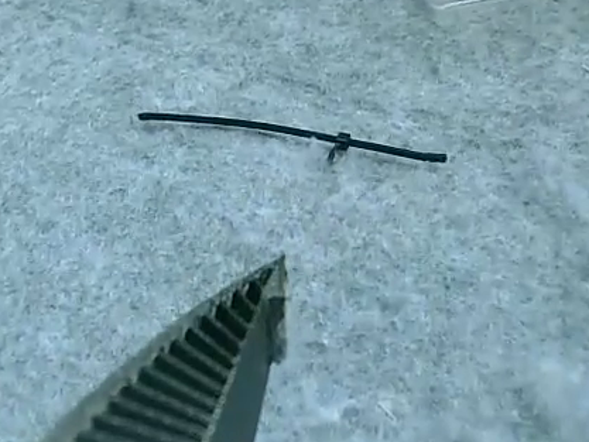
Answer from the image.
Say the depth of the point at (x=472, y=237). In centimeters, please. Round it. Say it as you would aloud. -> nineteen centimetres
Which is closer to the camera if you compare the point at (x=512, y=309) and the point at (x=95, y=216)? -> the point at (x=512, y=309)
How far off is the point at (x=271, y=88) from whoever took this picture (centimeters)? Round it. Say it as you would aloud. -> twenty-three centimetres
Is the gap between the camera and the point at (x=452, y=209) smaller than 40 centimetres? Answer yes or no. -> yes
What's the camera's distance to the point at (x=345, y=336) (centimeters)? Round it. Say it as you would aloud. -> eighteen centimetres
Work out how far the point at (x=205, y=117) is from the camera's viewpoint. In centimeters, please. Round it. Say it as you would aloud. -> twenty-three centimetres
